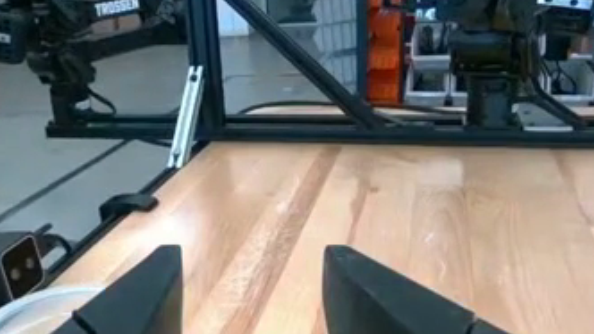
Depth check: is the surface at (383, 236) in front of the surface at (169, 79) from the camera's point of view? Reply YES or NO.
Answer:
YES.
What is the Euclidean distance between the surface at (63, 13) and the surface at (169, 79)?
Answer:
21.2 cm.
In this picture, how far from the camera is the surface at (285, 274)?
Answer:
46.6 cm.
